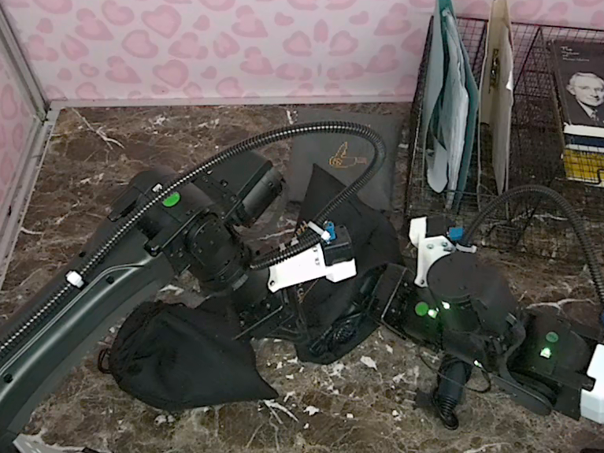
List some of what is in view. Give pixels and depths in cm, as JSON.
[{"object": "dark green hair dryer", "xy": [442, 398], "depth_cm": 83.2}, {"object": "black wire file rack", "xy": [561, 121], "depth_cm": 89.4}, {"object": "green file folder", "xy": [453, 144], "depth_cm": 91.9}]
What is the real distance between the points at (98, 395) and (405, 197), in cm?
59.7
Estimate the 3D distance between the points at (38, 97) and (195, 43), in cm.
36.6
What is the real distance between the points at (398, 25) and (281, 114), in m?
0.29
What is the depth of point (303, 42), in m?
1.17
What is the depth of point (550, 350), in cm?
54.8
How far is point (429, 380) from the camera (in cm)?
87.0
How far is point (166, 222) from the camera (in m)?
0.47
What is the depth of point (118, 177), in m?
1.12
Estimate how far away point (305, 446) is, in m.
0.81
